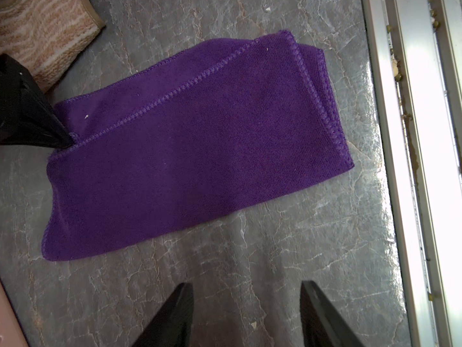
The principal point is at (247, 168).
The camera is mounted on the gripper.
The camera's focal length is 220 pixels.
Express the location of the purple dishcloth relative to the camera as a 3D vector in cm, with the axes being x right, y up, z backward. -3.0, 3.0, -19.7
